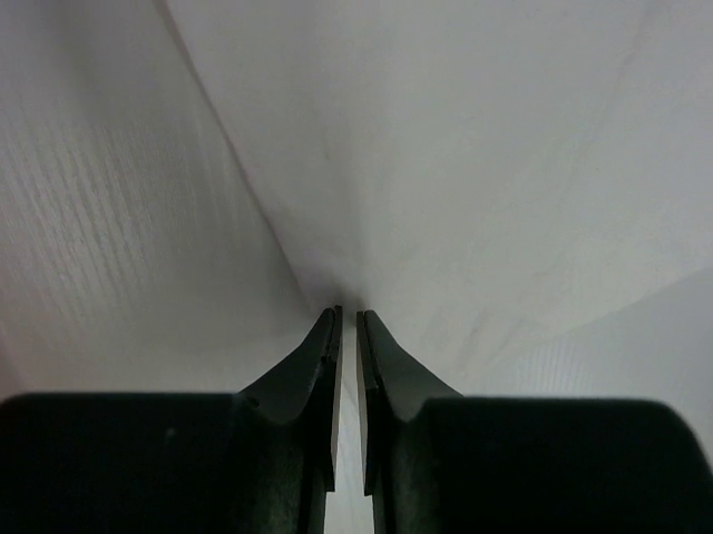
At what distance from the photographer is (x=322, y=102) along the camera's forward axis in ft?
0.399

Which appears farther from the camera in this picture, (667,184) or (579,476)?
(667,184)

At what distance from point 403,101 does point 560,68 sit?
0.172 ft

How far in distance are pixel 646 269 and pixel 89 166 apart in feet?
0.676

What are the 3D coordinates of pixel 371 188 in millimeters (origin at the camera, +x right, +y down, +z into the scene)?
(4, -25, 136)

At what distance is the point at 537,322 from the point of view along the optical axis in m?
0.179

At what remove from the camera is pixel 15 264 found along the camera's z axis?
0.393ft

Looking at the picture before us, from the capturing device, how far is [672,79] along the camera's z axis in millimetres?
146

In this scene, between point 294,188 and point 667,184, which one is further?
point 667,184

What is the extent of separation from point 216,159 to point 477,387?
138mm

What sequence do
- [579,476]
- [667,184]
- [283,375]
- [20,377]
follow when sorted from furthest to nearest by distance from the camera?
[667,184]
[20,377]
[283,375]
[579,476]

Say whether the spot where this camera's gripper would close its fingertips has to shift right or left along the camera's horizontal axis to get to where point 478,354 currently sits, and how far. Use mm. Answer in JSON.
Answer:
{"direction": "right", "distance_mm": 53}

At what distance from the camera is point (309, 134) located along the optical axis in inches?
4.90

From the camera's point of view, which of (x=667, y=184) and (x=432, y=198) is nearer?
(x=432, y=198)

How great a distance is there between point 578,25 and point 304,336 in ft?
0.431

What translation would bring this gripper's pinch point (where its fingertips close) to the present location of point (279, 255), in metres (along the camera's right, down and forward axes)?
(-0.021, -0.023, -0.011)

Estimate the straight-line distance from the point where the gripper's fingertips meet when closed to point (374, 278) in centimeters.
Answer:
1.8

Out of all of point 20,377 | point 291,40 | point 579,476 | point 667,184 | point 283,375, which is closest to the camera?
point 579,476

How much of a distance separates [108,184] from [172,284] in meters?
0.034

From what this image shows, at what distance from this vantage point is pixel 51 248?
12.1cm

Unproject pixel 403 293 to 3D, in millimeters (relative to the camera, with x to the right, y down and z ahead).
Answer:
(16, 8, 156)

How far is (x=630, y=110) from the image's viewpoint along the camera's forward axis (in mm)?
148

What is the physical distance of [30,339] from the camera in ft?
0.426

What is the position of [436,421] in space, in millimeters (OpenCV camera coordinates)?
(6, 12, 35)

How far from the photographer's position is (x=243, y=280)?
0.455ft

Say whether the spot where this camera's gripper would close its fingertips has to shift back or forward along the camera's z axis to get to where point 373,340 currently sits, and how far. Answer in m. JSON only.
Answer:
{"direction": "back", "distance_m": 0.036}

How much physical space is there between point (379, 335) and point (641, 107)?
0.121 m
